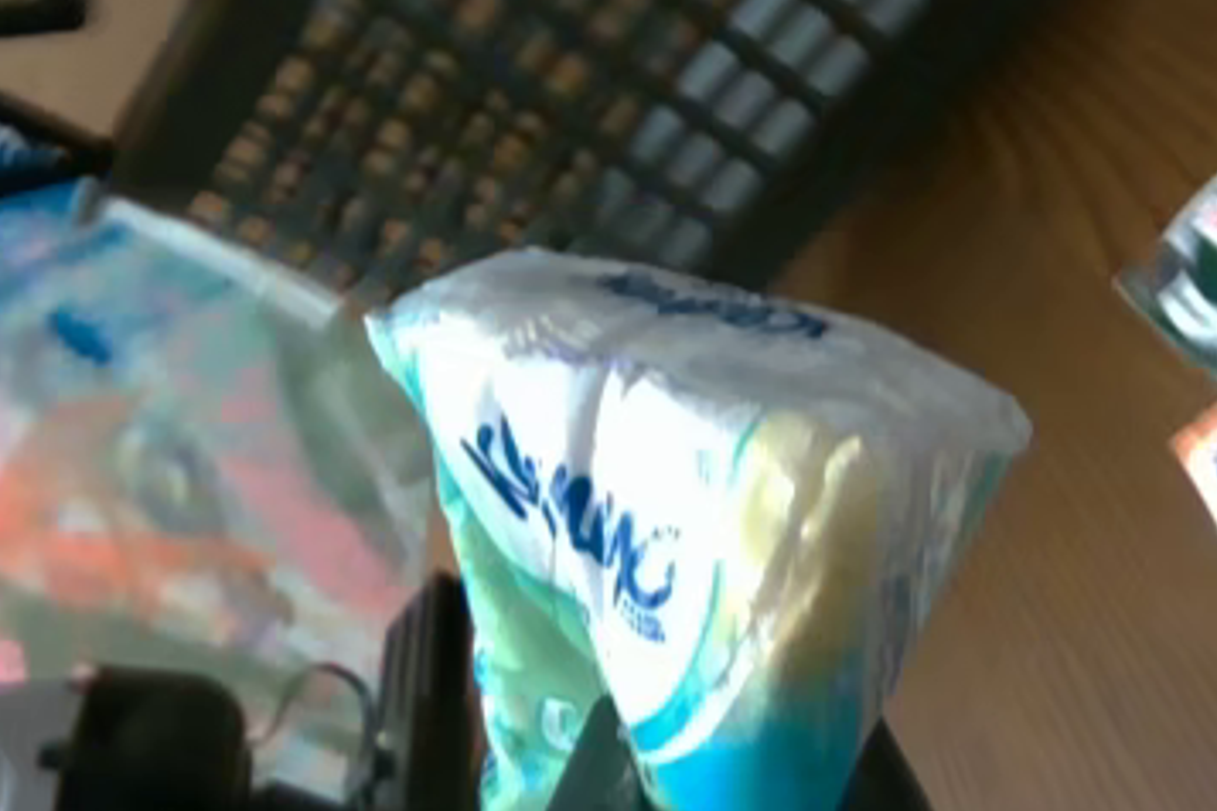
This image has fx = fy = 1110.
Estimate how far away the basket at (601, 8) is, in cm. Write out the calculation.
Actual size ≈ 33.7 cm
Edges: (178, 32), (1003, 32)
Size in pixels = 1003 - 178 = 825 px
Depth = focal length · actual size / size in pixels = 1110 · 33.7 / 825 = 45.3 cm
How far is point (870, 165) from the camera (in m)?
0.51
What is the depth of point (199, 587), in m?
1.10
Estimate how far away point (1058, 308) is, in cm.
36.7
